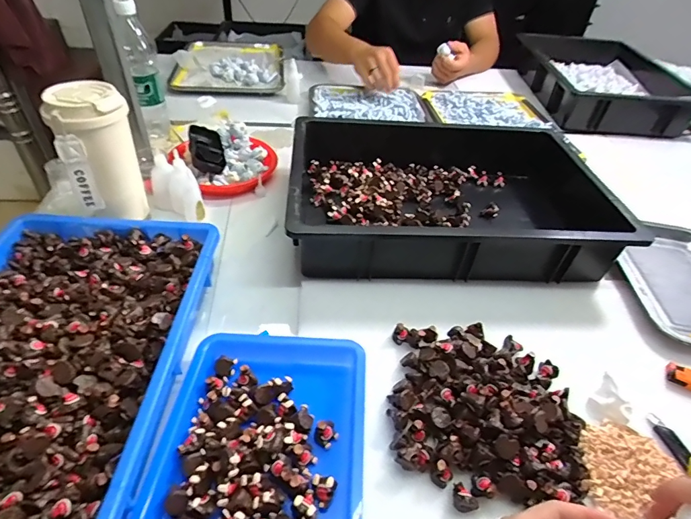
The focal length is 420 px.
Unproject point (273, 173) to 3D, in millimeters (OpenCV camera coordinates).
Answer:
(-122, -146, 715)

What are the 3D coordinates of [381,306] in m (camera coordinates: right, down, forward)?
(0.044, 0.057, 0.511)

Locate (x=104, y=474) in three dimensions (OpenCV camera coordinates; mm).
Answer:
(-182, 163, 317)

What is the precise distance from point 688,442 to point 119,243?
0.651 m

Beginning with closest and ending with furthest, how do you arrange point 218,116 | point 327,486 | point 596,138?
point 327,486 < point 218,116 < point 596,138

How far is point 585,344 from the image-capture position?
0.490 meters

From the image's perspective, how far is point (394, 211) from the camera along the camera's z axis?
0.646 meters

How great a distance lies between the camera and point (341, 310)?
0.505m

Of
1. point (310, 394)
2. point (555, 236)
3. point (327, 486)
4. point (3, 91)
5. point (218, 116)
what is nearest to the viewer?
point (327, 486)

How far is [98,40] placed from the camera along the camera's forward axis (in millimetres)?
560

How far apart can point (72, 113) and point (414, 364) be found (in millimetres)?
463

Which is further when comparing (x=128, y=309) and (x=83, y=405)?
(x=128, y=309)

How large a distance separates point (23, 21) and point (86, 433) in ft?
5.073

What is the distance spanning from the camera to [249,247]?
0.591 meters

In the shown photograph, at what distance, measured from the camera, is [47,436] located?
0.334 metres

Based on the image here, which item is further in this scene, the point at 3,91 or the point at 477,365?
the point at 3,91

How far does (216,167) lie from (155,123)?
0.295 metres

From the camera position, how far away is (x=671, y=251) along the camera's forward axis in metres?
0.649

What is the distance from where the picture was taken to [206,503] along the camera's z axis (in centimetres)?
33.0

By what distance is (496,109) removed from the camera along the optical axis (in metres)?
0.965

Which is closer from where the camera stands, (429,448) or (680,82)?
(429,448)

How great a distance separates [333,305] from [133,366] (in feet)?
0.728

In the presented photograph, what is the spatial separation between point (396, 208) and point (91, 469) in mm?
496
